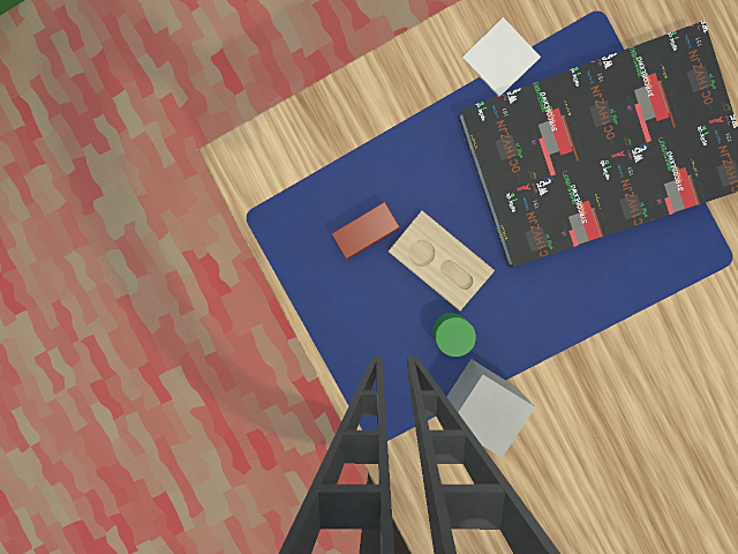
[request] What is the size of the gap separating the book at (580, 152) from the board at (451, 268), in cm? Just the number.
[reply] 1.6
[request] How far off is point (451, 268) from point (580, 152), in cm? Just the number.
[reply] 17.2
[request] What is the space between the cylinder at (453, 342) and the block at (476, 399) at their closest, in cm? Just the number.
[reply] 1.7
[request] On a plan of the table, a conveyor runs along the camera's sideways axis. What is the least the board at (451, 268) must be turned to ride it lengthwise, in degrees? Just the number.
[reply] 39
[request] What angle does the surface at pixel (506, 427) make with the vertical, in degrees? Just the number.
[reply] 90
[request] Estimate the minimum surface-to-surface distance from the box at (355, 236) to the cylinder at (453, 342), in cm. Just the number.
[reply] 10.5
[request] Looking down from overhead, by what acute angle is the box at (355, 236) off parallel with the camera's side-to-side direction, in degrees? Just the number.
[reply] 31
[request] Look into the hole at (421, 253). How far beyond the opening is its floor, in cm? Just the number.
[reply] 0.6
